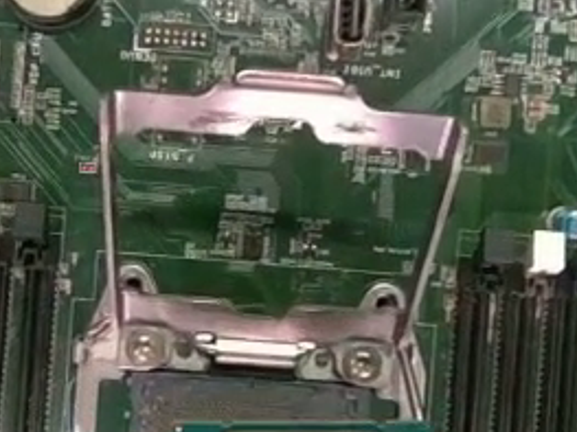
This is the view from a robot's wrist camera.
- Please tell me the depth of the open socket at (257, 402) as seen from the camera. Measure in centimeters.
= 18.8
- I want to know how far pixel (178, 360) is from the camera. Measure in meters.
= 0.187
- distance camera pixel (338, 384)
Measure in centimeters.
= 19.0
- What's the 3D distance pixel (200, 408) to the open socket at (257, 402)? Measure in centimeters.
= 1.2
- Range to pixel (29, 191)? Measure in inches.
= 7.5
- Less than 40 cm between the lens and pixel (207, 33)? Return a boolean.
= True
